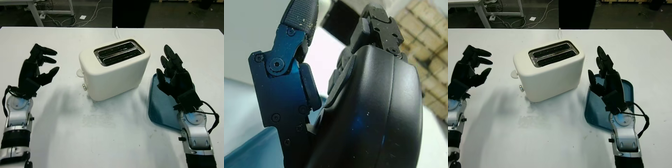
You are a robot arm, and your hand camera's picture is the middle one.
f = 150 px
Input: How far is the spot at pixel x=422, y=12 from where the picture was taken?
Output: 289 centimeters
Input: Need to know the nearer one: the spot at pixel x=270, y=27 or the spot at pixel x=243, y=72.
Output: the spot at pixel x=270, y=27
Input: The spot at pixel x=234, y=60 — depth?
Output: 16 centimeters
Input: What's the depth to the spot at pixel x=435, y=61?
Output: 287 centimeters
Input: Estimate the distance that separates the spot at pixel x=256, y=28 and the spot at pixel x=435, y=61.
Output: 333 centimeters
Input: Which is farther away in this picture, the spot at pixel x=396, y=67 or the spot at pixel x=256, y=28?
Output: the spot at pixel x=256, y=28
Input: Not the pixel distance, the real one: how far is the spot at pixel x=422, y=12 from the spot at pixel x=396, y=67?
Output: 349 centimeters
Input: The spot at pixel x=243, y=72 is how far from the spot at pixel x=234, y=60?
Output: 2 centimeters
